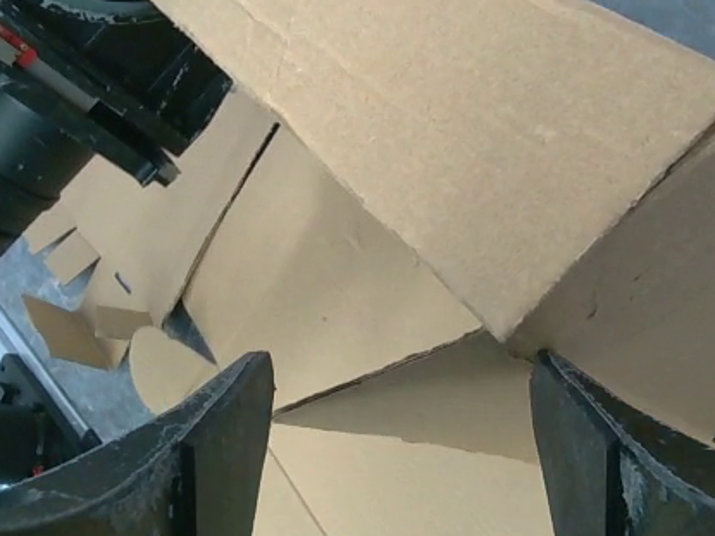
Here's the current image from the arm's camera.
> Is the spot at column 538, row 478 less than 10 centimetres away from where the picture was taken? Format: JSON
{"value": false}
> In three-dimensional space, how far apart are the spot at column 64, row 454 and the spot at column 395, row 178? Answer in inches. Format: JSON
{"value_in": 18.8}
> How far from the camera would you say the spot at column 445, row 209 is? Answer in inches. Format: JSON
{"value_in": 5.6}
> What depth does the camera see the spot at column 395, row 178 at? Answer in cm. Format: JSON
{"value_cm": 15.3}
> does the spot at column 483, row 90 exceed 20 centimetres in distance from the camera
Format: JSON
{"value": false}
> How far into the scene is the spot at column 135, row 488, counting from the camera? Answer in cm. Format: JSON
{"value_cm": 8.0}
